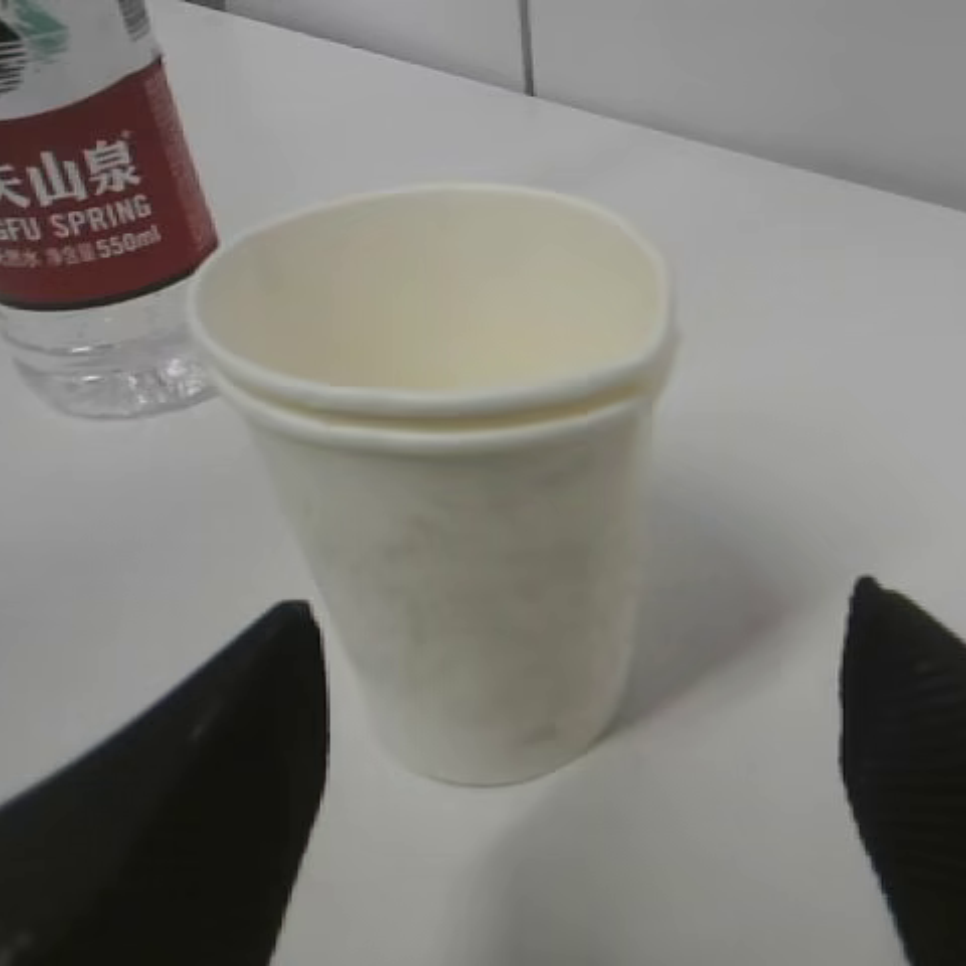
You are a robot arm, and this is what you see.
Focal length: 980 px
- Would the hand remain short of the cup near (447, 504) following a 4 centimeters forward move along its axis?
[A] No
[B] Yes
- [A]
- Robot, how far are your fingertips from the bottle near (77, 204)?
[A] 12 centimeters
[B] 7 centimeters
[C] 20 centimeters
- [C]
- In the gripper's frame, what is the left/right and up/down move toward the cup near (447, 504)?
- 2 centimeters left / 1 centimeter up
